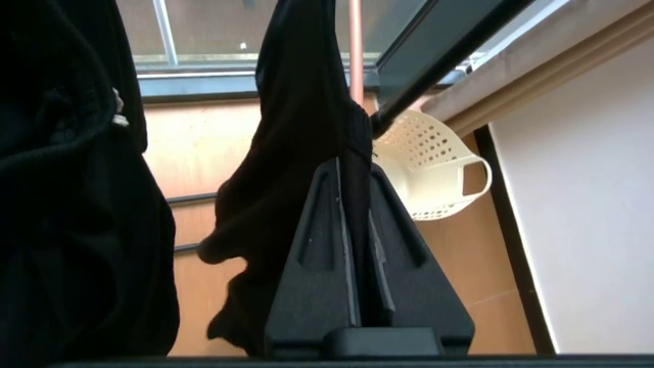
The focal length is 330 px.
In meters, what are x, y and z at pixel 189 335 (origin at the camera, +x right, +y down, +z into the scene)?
(-0.429, 0.484, 1.048)

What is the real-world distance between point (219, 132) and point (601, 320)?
153.5 cm

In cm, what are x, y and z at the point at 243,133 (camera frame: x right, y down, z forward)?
(-30.7, -19.5, 126.8)

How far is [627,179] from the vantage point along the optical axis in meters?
1.039

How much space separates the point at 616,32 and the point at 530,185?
70.1cm

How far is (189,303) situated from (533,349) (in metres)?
1.397

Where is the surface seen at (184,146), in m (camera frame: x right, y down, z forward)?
(-0.505, -0.136, 1.195)

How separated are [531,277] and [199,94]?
5.009 feet

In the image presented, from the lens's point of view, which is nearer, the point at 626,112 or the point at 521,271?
the point at 626,112

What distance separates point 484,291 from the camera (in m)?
1.389

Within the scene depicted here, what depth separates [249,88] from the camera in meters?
1.276

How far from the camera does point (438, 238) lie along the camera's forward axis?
4.556 feet

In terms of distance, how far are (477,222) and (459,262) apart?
0.209 m

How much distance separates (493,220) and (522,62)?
30.28 inches

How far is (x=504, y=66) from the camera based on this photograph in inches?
40.04

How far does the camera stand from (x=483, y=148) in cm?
154.2

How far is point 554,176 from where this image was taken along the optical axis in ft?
4.122

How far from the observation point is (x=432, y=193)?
4.037 ft

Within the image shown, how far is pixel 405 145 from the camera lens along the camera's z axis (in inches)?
51.42

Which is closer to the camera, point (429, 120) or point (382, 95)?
point (429, 120)
